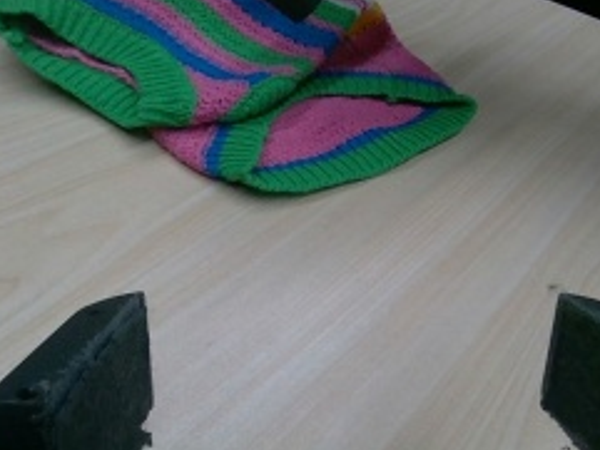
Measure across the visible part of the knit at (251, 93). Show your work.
Real size: about 19.7 cm
Endpoints: (70, 93), (456, 93)
Size in pixels = 456 - 70 = 386 px
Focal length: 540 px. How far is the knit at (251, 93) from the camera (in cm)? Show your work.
Distance from the camera = focal length * real size / size in pixels = 540 * 19.7 / 386 = 27.6 cm
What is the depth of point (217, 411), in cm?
16.4
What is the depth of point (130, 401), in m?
0.086
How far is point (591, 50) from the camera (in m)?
0.374
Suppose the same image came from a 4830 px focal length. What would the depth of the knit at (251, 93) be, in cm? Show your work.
Distance from the camera = focal length * real size / size in pixels = 4830 * 19.7 / 386 = 246.5 cm
